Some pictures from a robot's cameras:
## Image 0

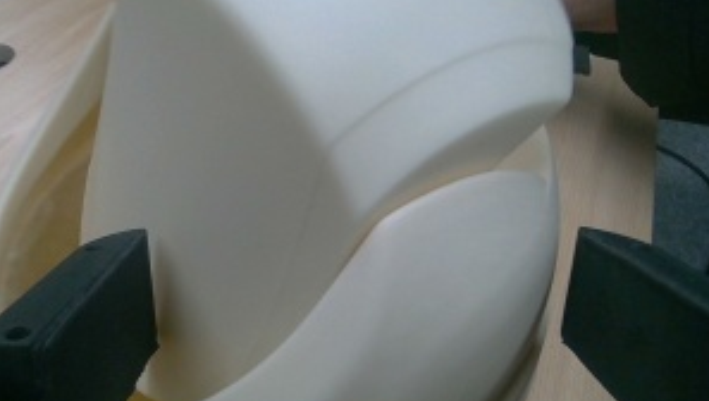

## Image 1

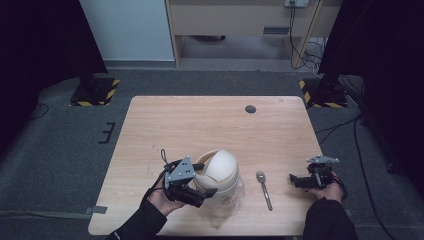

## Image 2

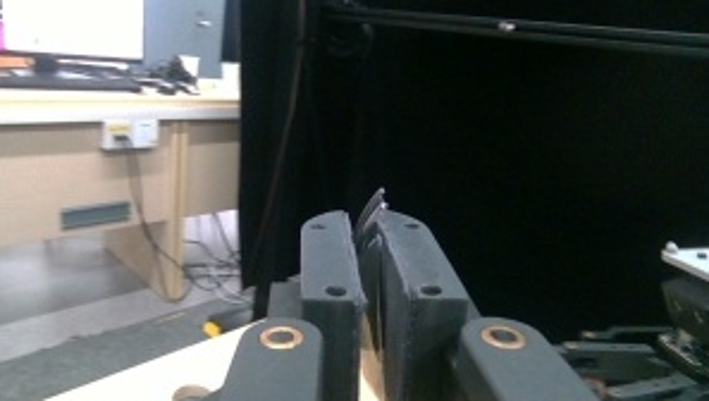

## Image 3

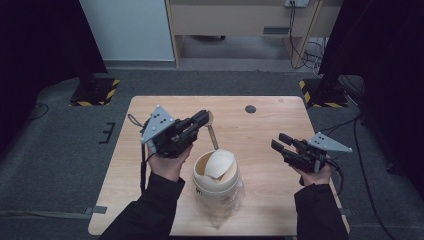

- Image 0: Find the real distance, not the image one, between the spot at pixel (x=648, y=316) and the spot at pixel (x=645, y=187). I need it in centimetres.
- About 31.2 cm
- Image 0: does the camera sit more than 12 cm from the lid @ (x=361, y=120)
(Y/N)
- N
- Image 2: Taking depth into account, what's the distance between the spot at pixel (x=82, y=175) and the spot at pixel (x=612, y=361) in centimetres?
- About 146.5 cm
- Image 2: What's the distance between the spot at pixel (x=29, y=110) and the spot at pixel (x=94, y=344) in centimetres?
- About 69.4 cm
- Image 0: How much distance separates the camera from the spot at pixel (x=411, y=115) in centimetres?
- About 8.4 cm
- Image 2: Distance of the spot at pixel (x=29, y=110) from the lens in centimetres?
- About 128.0 cm
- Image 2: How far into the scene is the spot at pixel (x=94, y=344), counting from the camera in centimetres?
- About 146.3 cm
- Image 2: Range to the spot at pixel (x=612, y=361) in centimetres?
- About 32.3 cm
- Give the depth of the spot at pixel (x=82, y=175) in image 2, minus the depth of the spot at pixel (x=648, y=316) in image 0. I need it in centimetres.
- 135.1 cm
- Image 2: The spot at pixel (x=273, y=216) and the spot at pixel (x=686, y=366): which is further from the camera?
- The spot at pixel (x=273, y=216)
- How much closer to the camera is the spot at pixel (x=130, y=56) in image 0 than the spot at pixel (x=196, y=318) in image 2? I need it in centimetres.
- 158.4 cm
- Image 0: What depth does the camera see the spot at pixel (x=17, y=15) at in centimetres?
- About 46.1 cm
